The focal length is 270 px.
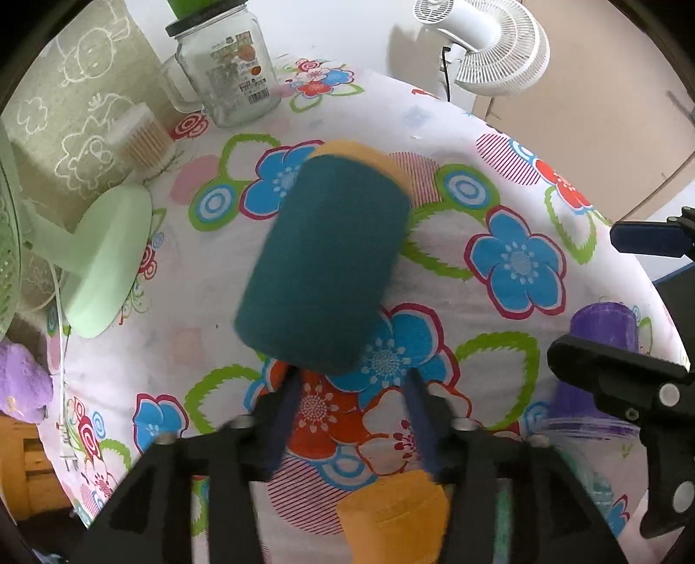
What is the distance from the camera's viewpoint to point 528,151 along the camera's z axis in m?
0.18

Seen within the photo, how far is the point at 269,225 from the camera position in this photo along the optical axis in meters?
0.18

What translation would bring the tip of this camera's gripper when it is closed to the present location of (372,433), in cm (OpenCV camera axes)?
(1.3, 4.0, 0.8)

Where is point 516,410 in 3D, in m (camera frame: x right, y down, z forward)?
(0.103, 0.067, 0.132)

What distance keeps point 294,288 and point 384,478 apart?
0.391ft

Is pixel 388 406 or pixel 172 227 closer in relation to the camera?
pixel 388 406

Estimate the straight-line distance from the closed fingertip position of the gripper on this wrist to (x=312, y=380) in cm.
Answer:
3.0

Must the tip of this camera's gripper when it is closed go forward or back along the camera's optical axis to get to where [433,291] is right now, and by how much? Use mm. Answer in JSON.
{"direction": "forward", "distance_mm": 25}

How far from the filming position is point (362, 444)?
137 mm

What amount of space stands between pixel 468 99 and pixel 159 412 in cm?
133.8

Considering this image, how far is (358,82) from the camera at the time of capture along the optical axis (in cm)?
21.5

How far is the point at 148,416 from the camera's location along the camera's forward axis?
0.15m

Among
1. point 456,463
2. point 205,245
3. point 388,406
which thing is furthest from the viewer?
point 205,245

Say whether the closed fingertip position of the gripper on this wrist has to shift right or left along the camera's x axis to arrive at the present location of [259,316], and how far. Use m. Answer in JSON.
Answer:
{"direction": "left", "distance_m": 0.037}

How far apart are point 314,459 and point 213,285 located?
0.13 metres

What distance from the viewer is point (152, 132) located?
0.17 metres

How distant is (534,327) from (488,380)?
48 mm

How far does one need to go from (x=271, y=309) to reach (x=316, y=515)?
0.436 feet

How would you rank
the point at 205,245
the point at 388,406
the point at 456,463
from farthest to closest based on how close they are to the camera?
the point at 205,245 > the point at 388,406 > the point at 456,463

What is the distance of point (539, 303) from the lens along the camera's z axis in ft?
0.48

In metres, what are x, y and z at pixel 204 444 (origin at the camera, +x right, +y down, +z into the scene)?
(-0.048, 0.047, 0.069)

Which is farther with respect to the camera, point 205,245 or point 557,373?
point 205,245

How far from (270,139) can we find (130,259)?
0.17m

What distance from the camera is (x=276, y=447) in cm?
7.5

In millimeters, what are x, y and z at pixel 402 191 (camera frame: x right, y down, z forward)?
(26, -55, 123)

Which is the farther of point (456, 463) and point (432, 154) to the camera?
point (432, 154)

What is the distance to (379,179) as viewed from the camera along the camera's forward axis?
4.52 inches
